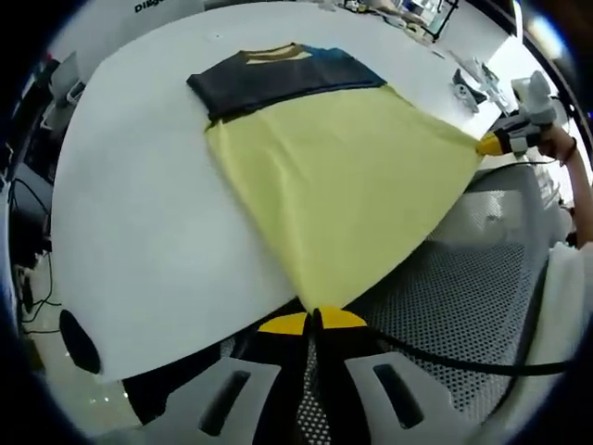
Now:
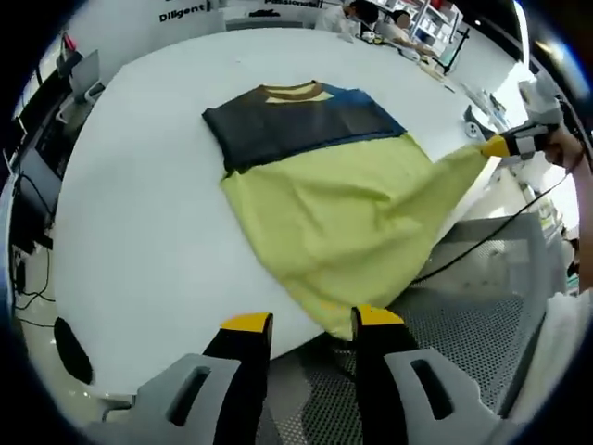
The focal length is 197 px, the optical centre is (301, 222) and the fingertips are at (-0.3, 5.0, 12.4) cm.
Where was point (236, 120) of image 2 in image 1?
[219, 78]
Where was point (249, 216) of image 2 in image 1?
[233, 159]
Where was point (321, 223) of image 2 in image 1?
[303, 164]
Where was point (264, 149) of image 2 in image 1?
[244, 100]
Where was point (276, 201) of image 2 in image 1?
[258, 145]
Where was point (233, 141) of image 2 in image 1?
[216, 94]
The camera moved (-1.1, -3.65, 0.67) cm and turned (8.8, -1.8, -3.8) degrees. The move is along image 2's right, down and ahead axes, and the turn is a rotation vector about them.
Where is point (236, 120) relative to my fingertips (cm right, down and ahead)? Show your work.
Match in image 1: (219, 78)
Lens distortion: too large to triangulate
Depth by eye ≈ 25.1 cm
Right of the camera ≈ -9.5 cm
Down from the camera ≈ -14.9 cm
Offset = (right, down, depth) − fingertips = (-9.5, -14.9, 25.1) − (-0.3, 5.0, 12.4) = (-9.2, -19.9, 12.7) cm
Would the fingertips close on that exact spot? no
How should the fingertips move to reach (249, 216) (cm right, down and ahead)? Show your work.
Match in image 1: (233, 159)
Lens distortion: too large to triangulate
Depth by eye ≈ 20.0 cm
Right of the camera = (x − centre x) × depth / focal length = (249 − 301) × 20.0 / 197 = -5.3 cm
Down from the camera = (y − centre y) × depth / focal length = (216 − 222) × 20.0 / 197 = -0.6 cm
Offset = (right, down, depth) − fingertips = (-5.3, -0.6, 20.0) − (-0.3, 5.0, 12.4) = (-5.0, -5.6, 7.6) cm
Would the fingertips close on that exact spot? no
